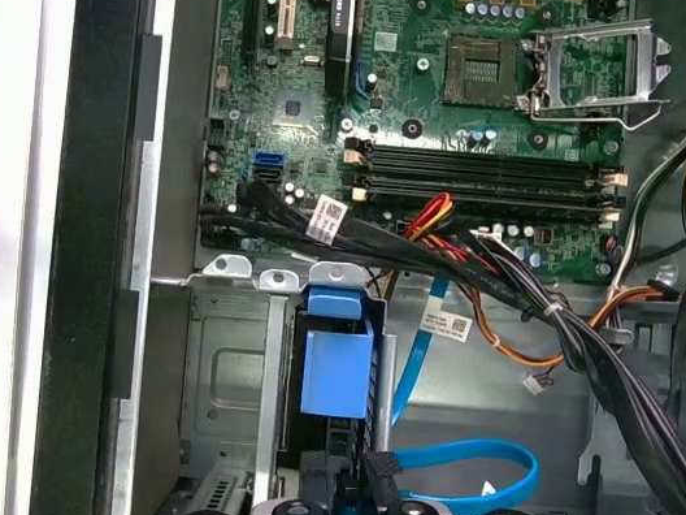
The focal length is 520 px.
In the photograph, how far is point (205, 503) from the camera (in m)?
0.259

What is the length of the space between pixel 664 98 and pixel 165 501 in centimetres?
34.8

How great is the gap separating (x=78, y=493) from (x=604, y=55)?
348mm

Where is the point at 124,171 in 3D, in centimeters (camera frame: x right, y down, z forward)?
(-6.2, -2.5, 14.4)

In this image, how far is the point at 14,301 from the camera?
309 mm

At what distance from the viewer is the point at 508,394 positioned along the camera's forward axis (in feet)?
1.051

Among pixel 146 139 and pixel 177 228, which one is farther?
pixel 177 228

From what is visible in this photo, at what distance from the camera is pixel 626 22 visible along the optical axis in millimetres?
299

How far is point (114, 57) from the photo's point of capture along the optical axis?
0.145 m

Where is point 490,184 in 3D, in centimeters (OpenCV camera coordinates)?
(8.5, -4.2, 30.5)

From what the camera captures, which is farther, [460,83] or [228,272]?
[460,83]

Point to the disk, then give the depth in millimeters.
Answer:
(337, 367), 161 millimeters

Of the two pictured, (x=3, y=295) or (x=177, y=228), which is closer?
(x=177, y=228)

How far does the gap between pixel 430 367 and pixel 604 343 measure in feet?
0.347

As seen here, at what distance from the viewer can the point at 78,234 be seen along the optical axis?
141 millimetres

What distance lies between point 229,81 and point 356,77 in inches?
2.96

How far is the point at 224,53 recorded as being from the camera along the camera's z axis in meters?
0.306

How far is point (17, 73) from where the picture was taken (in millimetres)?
318
